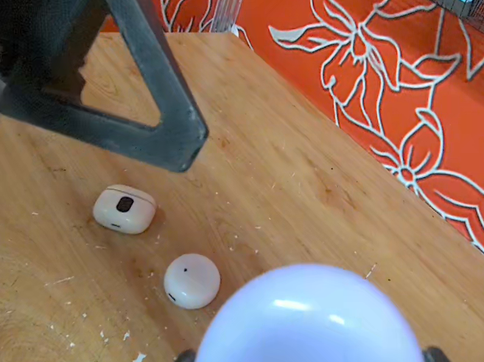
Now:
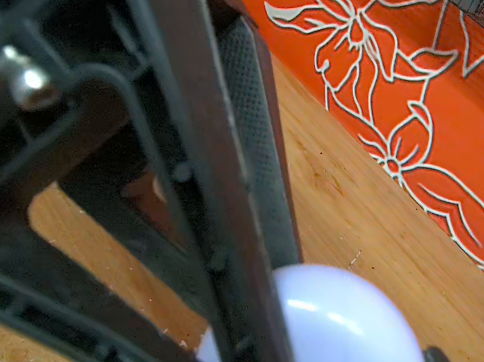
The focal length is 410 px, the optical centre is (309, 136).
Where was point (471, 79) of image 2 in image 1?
[476, 81]
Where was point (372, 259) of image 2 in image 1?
[388, 270]
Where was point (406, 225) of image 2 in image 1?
[423, 233]
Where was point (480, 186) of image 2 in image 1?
out of view
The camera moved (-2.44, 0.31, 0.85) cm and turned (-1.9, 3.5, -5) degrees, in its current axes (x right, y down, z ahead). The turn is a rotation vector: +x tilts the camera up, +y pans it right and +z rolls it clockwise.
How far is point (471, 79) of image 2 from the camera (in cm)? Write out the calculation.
Match in image 1: (476, 81)
Lens distortion: small
With the camera's turn undone = (476, 81) rotated by (1.9, -3.5, 5) degrees = (453, 82)
Shift in x = 453 − 471 = -18 px
Pixels from centre = 453 − 309 = 144 px
Depth = (focal length × move right − pixels from centre × move ahead) ÷ shift = (410 × (-2.44) − 144 × 0.85) ÷ (-18) = (-1000.4 − 122.4) ÷ (-18) = -1122.8 ÷ (-18) = 62.4 cm
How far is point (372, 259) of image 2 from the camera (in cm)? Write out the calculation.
Match in image 1: (388, 270)
Lens distortion: small, but non-square pixels can throw off triangulation
Estimated depth ≈ 50.6 cm
